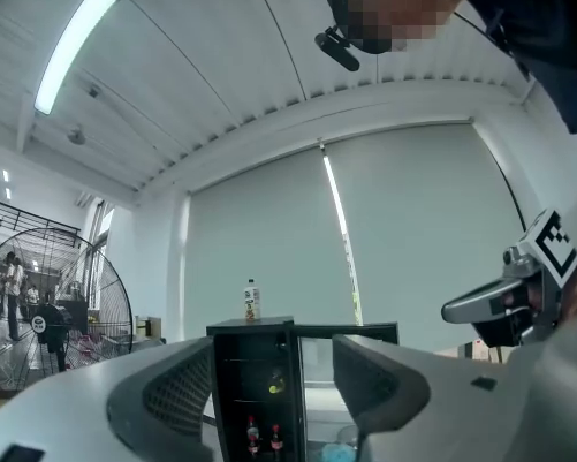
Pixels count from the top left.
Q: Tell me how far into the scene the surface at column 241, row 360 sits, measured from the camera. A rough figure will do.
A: 70 cm.
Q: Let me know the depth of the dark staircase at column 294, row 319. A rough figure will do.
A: Not in frame.
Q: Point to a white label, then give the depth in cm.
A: column 250, row 301, 88 cm
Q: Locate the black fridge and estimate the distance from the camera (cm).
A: column 251, row 328, 65 cm
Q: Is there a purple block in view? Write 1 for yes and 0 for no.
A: 0
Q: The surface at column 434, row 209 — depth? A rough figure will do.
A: 121 cm.
